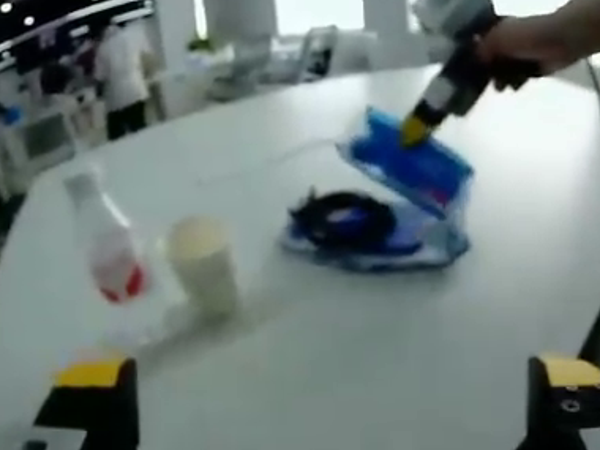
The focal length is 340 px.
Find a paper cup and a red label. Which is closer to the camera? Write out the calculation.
Paper cup: pixel (204, 270), depth ~ 26.2 cm
Red label: pixel (131, 280), depth ~ 23.4 cm
Compare the depths: 23.4 < 26.2
Answer: red label
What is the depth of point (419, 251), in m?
0.356
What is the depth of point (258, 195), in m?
0.507
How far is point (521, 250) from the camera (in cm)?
35.0
